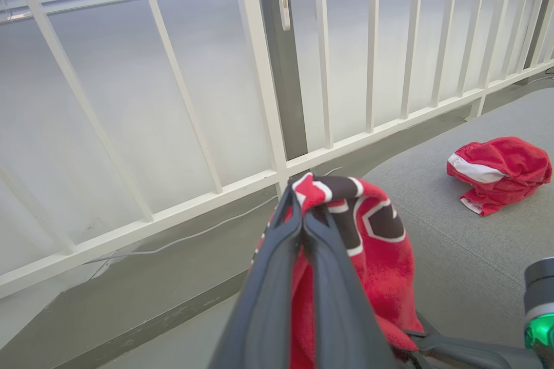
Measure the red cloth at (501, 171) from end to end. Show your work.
Physical size ≈ 12.2 cm
Edges: (487, 141), (515, 202)
Size in pixels = √((515 - 487)² + (202 - 141)²) = 67 px
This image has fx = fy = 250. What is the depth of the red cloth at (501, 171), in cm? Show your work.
Distance from the camera = focal length · physical size / size in pixels = 250 · 12.2 / 67 = 45.5 cm
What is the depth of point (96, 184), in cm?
81.4
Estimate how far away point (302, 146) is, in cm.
109.7
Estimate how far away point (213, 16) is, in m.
0.76
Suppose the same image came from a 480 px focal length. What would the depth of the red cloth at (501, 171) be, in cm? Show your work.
Distance from the camera = focal length · physical size / size in pixels = 480 · 12.2 / 67 = 87.4 cm
